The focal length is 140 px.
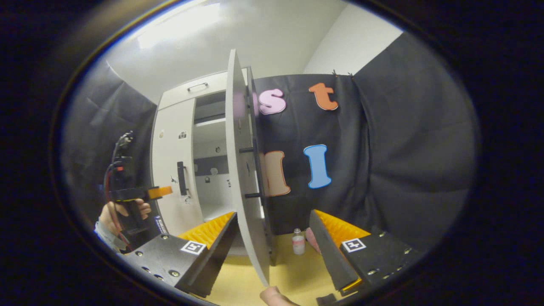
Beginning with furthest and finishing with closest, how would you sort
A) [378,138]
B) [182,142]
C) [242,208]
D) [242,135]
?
[378,138] → [182,142] → [242,135] → [242,208]

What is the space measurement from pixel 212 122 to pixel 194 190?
31.4 centimetres

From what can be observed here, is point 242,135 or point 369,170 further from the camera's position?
point 369,170

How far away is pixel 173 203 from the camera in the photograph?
44.5cm

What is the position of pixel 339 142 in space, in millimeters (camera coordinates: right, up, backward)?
(453, 105, -838)

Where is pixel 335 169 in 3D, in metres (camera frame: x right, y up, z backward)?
(0.416, -0.102, -0.833)

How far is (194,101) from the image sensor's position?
1.661 ft

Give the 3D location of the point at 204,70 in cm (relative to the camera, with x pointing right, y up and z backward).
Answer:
(-116.3, 165.7, -167.0)

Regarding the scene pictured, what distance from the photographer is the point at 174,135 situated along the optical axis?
0.480 m

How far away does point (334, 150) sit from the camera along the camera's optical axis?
838mm

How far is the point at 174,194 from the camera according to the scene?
44.9 centimetres

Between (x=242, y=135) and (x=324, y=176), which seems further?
(x=324, y=176)

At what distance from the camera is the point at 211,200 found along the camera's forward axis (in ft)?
2.499

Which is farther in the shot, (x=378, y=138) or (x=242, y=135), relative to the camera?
(x=378, y=138)

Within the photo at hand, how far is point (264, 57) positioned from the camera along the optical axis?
1665mm

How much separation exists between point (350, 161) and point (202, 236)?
3.033ft

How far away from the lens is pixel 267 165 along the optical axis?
83.2 centimetres

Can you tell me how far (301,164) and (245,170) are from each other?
60.0 cm

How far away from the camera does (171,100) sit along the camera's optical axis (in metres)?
0.505

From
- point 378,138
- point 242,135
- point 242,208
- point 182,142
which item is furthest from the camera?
point 378,138

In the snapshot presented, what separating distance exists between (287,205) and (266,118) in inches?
26.11

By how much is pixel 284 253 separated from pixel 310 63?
2.664 m

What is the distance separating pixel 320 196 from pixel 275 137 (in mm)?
525
